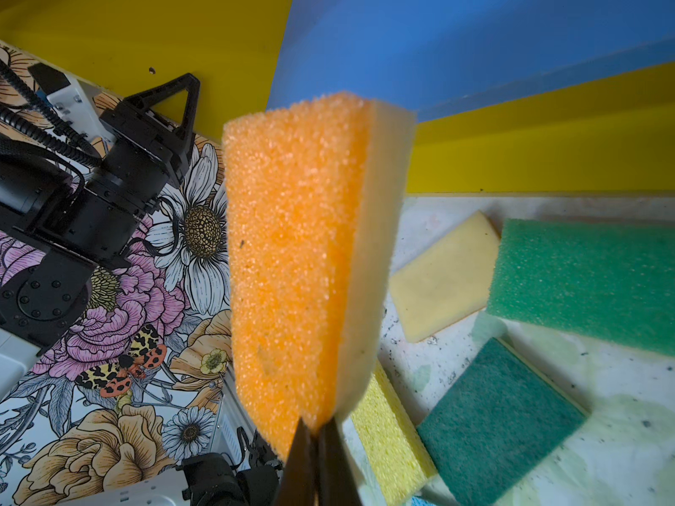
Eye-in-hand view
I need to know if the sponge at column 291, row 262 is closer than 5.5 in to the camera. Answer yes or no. yes
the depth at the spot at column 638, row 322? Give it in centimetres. 17.3 cm
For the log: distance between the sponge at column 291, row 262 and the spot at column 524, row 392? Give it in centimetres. 21.5 cm
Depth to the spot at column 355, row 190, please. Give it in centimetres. 6.6 cm
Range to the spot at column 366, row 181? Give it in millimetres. 66 mm
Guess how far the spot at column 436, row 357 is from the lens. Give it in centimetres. 28.4 cm
